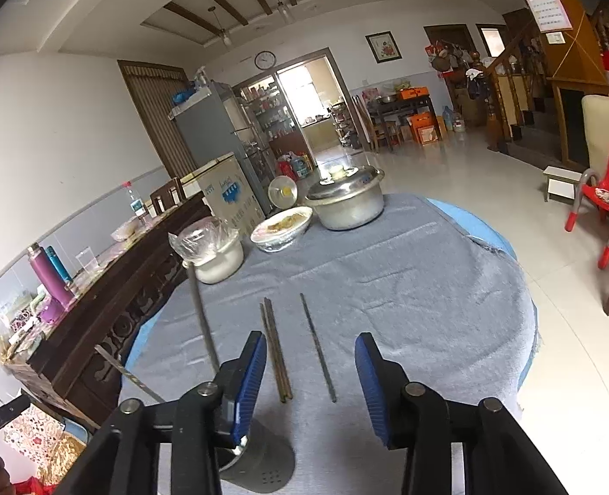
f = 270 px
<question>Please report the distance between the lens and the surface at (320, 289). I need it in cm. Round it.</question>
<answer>50 centimeters</answer>
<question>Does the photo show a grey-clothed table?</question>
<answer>yes</answer>
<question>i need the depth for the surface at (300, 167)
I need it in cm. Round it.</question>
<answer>439 centimeters</answer>
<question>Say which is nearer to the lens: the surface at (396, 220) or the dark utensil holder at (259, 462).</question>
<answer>the dark utensil holder at (259, 462)</answer>
